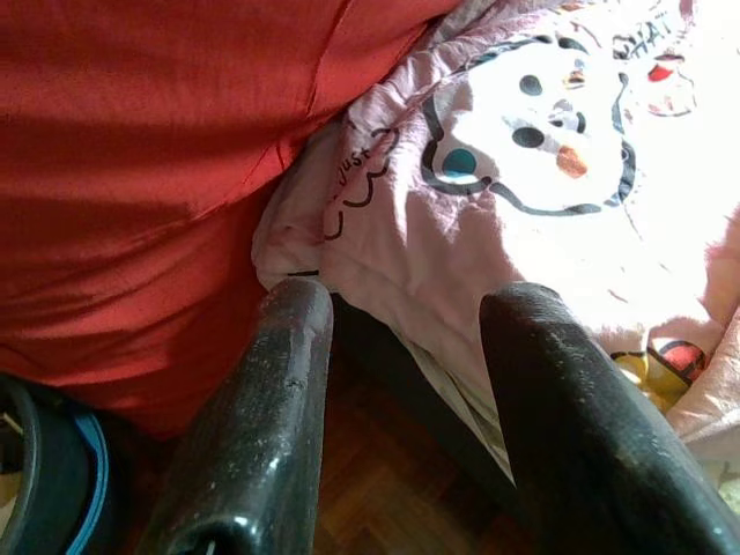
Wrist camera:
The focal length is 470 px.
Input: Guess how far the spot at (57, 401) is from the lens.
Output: 48.8 centimeters
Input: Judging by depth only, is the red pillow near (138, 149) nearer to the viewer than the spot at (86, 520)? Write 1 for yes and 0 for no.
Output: 1
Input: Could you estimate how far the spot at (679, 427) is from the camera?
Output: 27.4 centimeters
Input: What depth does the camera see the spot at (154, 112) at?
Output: 22.6 centimeters
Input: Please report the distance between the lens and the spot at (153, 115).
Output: 22.7 centimeters
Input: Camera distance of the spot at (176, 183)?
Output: 30.3 centimeters
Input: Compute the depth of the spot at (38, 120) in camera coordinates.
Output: 18.4 centimeters
